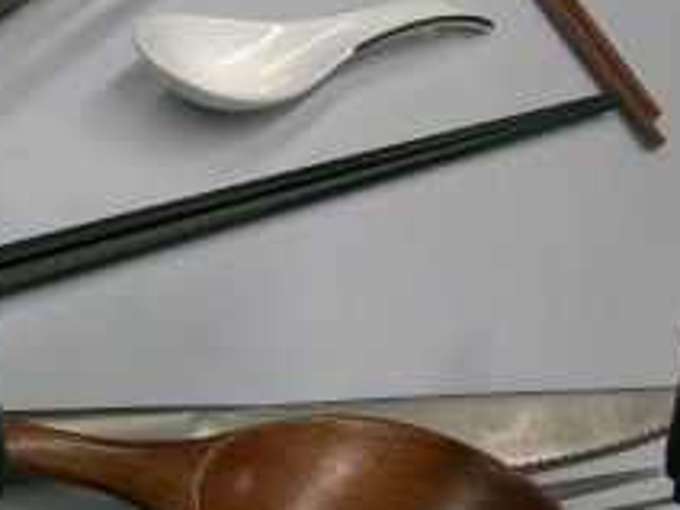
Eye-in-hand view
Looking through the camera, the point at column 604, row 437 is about 156 millimeters away.
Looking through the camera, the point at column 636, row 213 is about 211 millimeters away.
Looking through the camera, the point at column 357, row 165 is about 196 millimeters away.
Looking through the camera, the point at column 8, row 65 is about 203 millimeters away.
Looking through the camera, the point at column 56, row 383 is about 141 millimeters away.
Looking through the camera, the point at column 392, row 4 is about 232 millimeters away.
